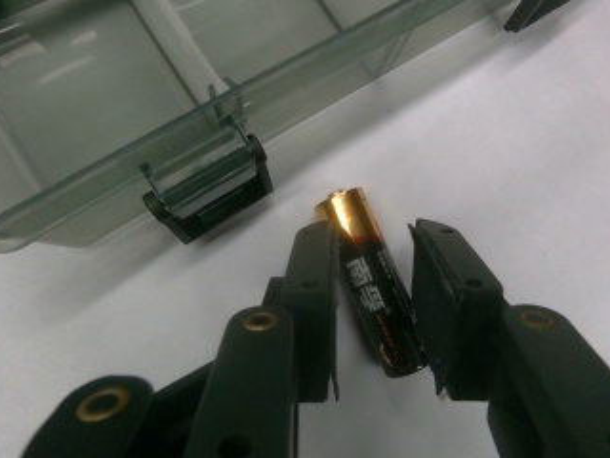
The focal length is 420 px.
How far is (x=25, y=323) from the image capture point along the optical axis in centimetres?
10.7

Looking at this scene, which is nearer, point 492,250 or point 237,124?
point 237,124

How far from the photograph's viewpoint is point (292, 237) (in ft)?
0.38

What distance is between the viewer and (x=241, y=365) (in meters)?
0.06

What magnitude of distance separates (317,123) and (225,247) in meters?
0.04

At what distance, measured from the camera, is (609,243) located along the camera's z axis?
0.13 metres

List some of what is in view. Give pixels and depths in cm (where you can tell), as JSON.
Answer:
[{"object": "black latch", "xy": [210, 191], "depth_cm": 9.0}, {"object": "clear plastic compartment box", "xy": [73, 94]}]

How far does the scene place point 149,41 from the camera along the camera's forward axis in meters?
0.12

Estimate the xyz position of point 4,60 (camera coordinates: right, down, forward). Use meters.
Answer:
(-0.078, -0.044, 0.114)

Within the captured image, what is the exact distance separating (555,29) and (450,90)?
0.05 meters

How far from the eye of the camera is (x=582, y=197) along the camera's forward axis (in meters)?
0.13

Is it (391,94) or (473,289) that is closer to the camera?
(473,289)

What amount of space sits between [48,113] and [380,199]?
9.2 centimetres

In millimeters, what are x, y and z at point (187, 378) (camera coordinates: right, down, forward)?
(-18, 23, 66)

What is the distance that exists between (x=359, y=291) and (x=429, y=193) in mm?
46

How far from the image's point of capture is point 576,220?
4.99 inches

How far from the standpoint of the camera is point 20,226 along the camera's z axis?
72 mm
